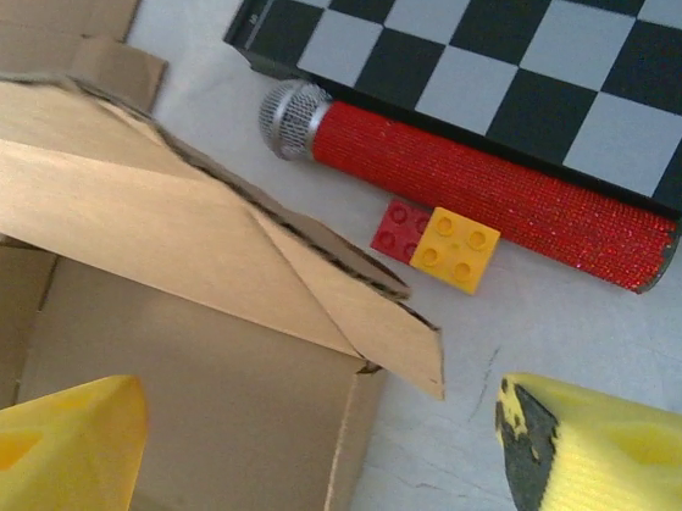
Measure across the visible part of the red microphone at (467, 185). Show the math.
Physical size ~ 22.1 cm
Opposite edges: (261, 106), (669, 262)
Apparent size = sqrt((669 - 261)**2 + (262 - 106)**2) = 437 px
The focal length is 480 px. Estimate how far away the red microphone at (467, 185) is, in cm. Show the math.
Distance from the camera = focal length * physical size / apparent size = 480 * 22.1 / 437 = 24.3 cm
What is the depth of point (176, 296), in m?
0.340
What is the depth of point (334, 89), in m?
0.286
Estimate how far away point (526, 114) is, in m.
0.240
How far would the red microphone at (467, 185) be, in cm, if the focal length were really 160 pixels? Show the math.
Distance from the camera = focal length * physical size / apparent size = 160 * 22.1 / 437 = 8.1 cm
